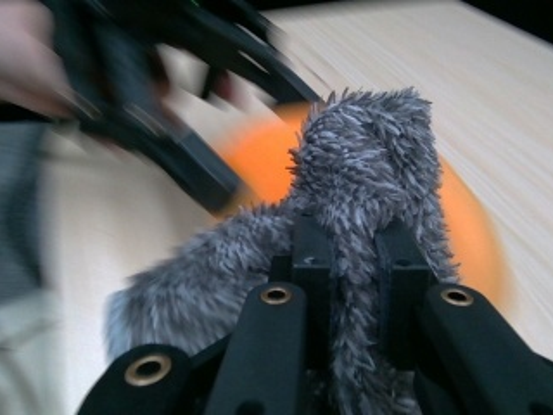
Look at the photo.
Quick one: the shaggy grey fur cloth at pixel 365,173 or the spot at 457,28, which is farther out from the camera?
=> That would be the spot at 457,28.
Quick one: the spot at 398,73 or the spot at 123,106, which is farther out from the camera?
=> That would be the spot at 398,73.
Quick one: the spot at 204,154 or the spot at 171,194, which is farther out from the camera?
=> That would be the spot at 171,194.
Quick one: the spot at 56,23 or the spot at 130,329, which is farther out from the camera?
=> That would be the spot at 56,23.
Compute the norm of the vector from the shaggy grey fur cloth at pixel 365,173 to the spot at 457,28.
=> Somewhere around 21.1 inches.
